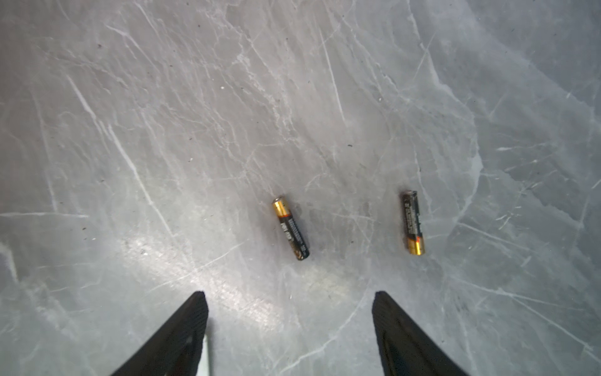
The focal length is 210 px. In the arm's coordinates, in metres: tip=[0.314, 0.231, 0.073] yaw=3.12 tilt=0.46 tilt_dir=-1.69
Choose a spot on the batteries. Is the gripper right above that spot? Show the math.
Batteries: pixel (290, 228)
Where the gripper would land: (287, 254)
Error right in the picture: about 0.003 m
Error up in the picture: about 0.020 m
Picture right, in the arm's axes = (cos(yaw), sin(yaw)) = (cos(3.12), sin(3.12)) = (-1.000, 0.022)
Picture up, in the arm's axes = (-sin(yaw), cos(yaw)) = (-0.022, -1.000)
Move = error right * picture right + error up * picture up = 0.003 * (-1.000, 0.022) + 0.020 * (-0.022, -1.000) = (-0.003, -0.020) m
Goal = tip + move = (0.314, 0.231) + (-0.003, -0.020) = (0.311, 0.211) m
Distance to move = sqrt((-0.003)^2 + (-0.020)^2) = 0.02022 m
Lined up (within 0.02 m)? 0.02022 >= 0.02, so no
